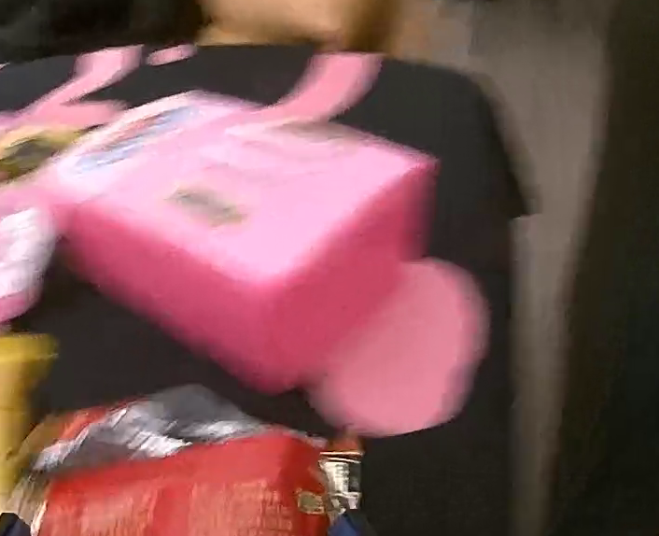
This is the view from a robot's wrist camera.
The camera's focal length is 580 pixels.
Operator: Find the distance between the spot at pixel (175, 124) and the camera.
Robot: 20 centimetres
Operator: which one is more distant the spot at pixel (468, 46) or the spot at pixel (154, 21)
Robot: the spot at pixel (468, 46)
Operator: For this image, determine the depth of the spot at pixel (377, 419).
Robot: 16 centimetres
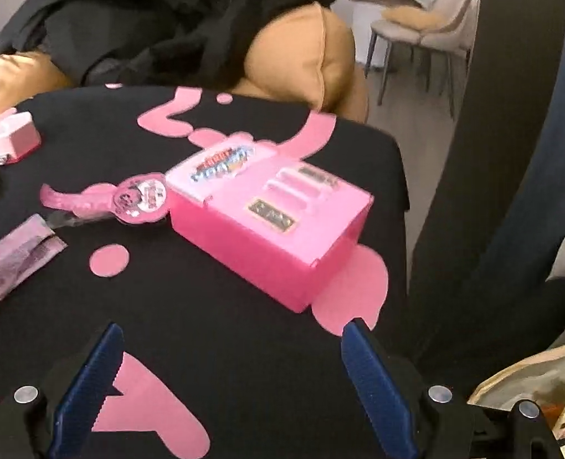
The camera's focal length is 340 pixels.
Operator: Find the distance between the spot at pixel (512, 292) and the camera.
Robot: 35 centimetres
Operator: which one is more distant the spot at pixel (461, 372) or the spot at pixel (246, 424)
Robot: the spot at pixel (461, 372)
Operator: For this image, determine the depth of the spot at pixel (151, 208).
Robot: 22 centimetres
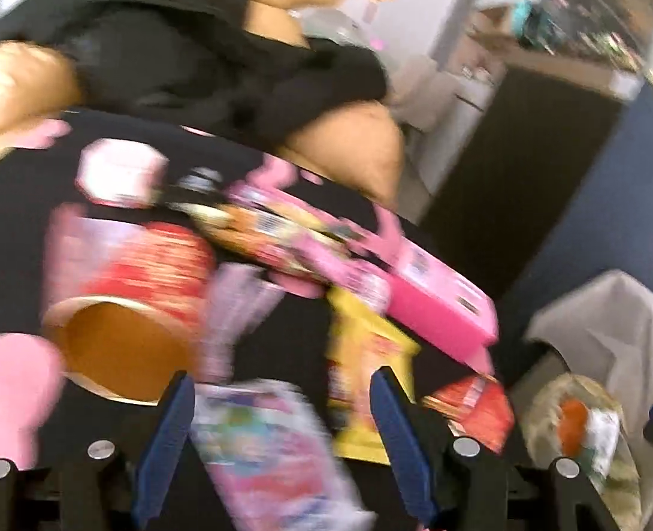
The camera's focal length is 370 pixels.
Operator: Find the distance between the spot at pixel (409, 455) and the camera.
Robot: 8 centimetres
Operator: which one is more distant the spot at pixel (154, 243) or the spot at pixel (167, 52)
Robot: the spot at pixel (167, 52)
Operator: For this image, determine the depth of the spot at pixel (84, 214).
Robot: 24 centimetres
